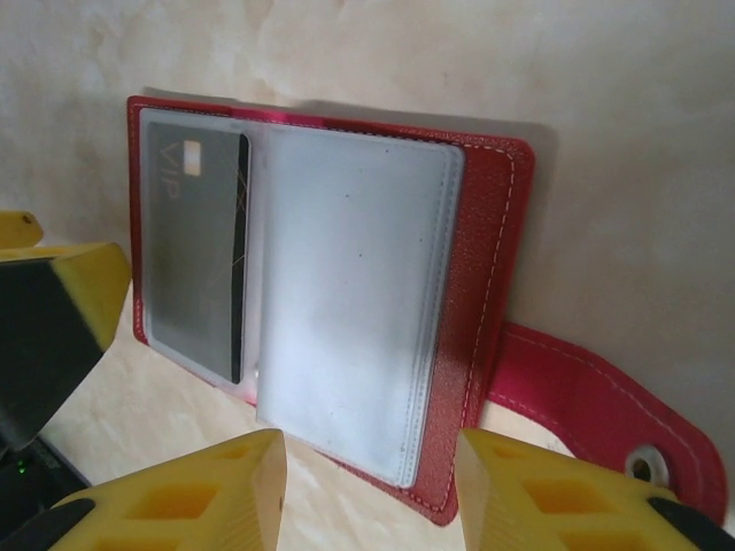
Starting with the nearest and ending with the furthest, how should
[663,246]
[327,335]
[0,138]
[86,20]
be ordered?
[663,246], [327,335], [86,20], [0,138]

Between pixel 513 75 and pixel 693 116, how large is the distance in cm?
3.5

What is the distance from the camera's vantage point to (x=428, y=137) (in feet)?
0.360

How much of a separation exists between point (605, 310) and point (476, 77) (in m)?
0.059

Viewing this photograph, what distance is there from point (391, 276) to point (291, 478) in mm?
101

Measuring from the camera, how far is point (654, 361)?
91 mm

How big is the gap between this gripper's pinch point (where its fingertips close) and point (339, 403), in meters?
0.035

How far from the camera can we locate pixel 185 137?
0.153m

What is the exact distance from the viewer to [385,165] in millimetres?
104

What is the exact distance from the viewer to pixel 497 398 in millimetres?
111

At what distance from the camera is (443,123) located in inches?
4.26

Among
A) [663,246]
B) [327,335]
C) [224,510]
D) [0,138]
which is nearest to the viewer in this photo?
[224,510]

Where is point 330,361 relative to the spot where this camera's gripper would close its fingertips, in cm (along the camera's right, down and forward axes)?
(-1.1, -1.3, 3.2)

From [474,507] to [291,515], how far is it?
11.7 centimetres

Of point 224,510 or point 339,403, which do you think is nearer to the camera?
point 224,510

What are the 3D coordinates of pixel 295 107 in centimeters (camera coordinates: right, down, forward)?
(-2.1, -5.2, 13.4)

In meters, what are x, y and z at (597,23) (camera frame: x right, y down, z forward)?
(0.044, -0.050, 0.086)

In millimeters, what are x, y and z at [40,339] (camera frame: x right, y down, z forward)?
(-97, 17, 133)

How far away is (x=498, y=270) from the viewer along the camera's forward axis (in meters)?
0.102

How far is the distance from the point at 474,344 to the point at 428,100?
0.197 ft

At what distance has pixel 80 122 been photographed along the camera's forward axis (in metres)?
0.213

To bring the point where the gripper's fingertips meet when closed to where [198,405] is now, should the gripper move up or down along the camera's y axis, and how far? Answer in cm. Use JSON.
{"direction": "down", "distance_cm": 2.0}

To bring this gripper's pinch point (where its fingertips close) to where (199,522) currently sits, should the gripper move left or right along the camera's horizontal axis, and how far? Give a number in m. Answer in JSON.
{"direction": "left", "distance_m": 0.023}

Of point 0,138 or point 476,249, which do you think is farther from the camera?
point 0,138

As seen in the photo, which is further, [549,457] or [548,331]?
[548,331]

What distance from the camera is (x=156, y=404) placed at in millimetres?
220

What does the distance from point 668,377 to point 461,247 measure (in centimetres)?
5.0
